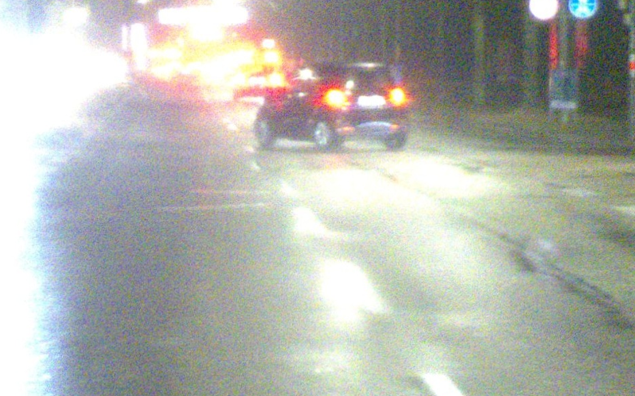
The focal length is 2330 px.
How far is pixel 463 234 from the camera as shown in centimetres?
2071

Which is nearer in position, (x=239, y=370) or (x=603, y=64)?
(x=239, y=370)

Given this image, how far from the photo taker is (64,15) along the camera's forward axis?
4192 cm

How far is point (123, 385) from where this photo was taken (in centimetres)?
1108

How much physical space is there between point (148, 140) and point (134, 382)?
101ft

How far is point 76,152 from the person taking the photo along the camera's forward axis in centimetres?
4220

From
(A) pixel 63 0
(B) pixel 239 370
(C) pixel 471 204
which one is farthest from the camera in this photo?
(A) pixel 63 0

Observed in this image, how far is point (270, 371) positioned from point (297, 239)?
7.95 metres

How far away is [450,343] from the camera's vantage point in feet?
43.1

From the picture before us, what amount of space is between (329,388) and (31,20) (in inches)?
1233

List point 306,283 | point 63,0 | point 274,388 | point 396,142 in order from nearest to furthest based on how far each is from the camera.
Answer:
point 274,388, point 306,283, point 396,142, point 63,0

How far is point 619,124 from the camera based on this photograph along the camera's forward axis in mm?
51089

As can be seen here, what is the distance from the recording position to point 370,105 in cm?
3952

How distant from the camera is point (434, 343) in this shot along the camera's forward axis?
42.6 ft

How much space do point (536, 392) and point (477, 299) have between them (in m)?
3.81

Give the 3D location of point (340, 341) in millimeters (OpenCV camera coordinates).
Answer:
(125, 789, 12970)

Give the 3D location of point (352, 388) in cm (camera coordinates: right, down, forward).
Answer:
(17, 91, 1133)

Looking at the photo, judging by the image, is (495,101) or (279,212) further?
(495,101)

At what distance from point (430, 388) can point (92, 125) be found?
31.1 meters

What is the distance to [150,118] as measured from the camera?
1661 inches

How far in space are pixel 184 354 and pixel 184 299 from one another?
261cm

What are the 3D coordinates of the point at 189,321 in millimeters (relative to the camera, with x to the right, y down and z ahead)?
(-766, 733, 13978)

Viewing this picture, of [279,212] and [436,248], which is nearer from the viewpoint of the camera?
[436,248]
